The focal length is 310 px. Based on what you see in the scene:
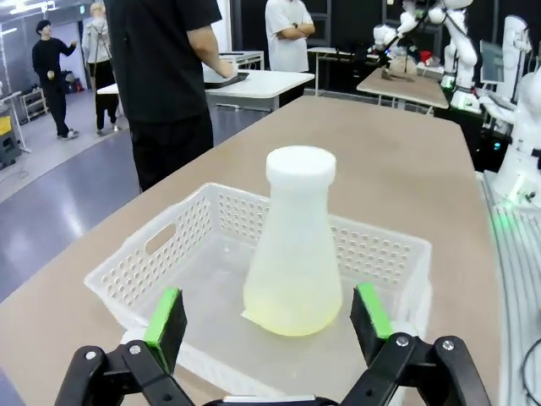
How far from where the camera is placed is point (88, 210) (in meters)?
2.037

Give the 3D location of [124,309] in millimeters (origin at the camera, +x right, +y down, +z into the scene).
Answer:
(-121, 85, 227)

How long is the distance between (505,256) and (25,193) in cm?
341.0

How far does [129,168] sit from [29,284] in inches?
99.53

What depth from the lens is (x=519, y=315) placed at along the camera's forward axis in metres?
0.427

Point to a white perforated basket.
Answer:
(156, 245)

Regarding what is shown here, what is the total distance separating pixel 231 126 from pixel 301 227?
338.3 centimetres

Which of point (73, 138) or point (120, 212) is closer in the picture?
point (120, 212)

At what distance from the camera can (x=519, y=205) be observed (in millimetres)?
693

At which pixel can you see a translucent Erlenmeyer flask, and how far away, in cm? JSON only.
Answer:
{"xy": [294, 254], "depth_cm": 24.0}

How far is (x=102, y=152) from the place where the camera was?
294.8 centimetres

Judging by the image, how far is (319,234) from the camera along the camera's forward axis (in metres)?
0.238

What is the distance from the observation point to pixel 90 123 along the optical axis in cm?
388.5

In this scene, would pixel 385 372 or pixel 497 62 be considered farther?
pixel 497 62

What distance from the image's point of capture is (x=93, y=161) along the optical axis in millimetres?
2783

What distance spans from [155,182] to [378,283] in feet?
3.647

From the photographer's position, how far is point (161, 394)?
0.071 metres

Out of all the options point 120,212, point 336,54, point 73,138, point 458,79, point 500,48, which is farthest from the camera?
point 336,54

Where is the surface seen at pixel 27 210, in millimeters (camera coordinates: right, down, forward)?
(-2089, 14, 2056)
